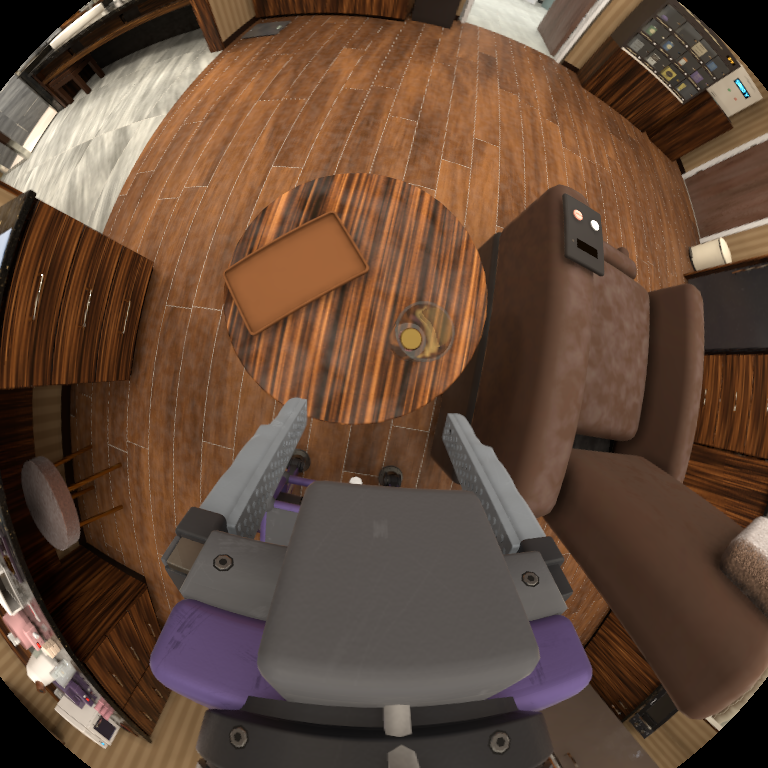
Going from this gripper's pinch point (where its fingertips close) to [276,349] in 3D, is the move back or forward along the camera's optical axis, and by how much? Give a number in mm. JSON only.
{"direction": "forward", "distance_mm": 236}

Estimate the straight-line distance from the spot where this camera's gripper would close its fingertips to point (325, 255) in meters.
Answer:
0.326

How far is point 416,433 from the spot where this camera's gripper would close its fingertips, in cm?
92.8

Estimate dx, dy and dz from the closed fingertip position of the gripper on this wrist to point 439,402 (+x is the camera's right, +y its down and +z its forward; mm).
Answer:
(212, 49, 908)

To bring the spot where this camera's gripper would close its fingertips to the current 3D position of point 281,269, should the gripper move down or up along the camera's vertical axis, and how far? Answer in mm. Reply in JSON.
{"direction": "up", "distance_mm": 192}

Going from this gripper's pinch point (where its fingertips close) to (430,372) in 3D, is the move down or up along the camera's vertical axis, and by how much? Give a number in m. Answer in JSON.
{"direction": "up", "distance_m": 0.038}

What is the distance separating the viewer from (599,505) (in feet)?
1.295

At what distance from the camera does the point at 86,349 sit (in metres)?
0.592

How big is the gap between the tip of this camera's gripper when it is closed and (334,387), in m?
0.257

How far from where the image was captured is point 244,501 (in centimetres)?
7.9

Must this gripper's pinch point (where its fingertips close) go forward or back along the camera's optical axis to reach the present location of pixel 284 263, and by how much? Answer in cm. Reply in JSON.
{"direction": "forward", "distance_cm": 22.7}

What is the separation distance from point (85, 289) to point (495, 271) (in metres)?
1.288

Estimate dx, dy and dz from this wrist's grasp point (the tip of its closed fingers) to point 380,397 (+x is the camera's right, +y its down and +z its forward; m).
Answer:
(-0.001, -0.001, 0.256)

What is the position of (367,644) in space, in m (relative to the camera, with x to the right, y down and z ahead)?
(-0.002, 0.027, 0.021)

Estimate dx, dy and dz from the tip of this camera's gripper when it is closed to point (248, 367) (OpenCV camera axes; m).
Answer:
(-0.197, -0.045, 0.233)

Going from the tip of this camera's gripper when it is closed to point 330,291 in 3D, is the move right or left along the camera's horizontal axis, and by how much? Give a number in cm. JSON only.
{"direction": "left", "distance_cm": 7.3}

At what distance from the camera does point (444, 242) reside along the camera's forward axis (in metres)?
0.422

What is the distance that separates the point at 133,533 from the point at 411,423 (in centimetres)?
151.8

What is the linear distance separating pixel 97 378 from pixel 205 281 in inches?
22.33

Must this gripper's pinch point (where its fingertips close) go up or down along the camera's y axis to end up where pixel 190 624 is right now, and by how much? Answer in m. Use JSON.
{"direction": "down", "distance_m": 0.021}
